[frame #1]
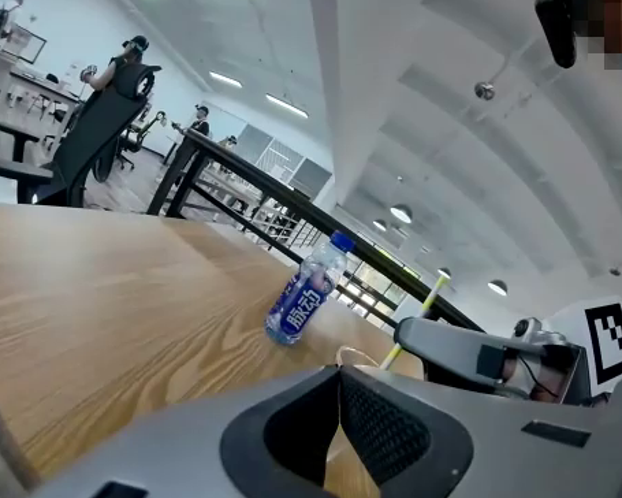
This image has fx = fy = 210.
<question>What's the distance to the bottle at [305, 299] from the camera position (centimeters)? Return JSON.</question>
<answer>{"value_cm": 32.1}</answer>
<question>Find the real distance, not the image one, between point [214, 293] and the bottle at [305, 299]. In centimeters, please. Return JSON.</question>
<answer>{"value_cm": 17.3}</answer>
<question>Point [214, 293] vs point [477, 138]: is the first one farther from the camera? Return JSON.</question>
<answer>{"value": false}</answer>
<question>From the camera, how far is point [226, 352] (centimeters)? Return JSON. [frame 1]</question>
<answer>{"value_cm": 25.0}</answer>
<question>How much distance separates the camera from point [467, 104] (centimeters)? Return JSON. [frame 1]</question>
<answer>{"value_cm": 226.7}</answer>
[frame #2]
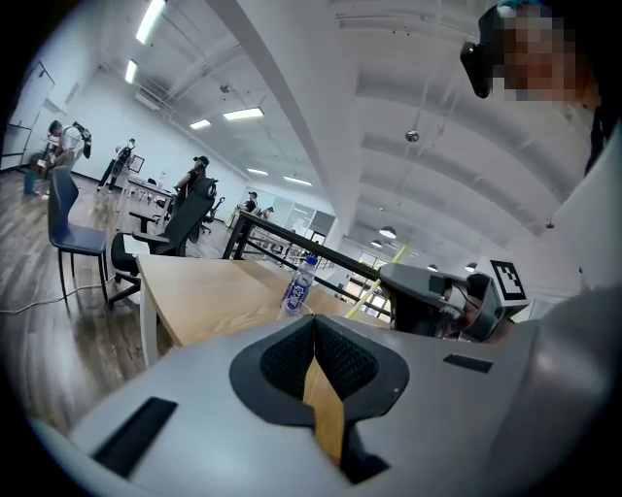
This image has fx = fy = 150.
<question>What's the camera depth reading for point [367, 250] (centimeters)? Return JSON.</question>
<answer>{"value_cm": 608.4}</answer>
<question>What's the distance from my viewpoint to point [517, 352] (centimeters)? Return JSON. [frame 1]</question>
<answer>{"value_cm": 8.7}</answer>
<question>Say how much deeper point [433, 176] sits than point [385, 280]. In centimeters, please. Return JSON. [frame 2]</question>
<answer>{"value_cm": 261.7}</answer>
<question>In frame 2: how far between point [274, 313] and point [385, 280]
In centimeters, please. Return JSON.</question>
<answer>{"value_cm": 39.3}</answer>
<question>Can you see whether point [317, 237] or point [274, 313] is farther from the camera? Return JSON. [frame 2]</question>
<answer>{"value": "point [317, 237]"}</answer>
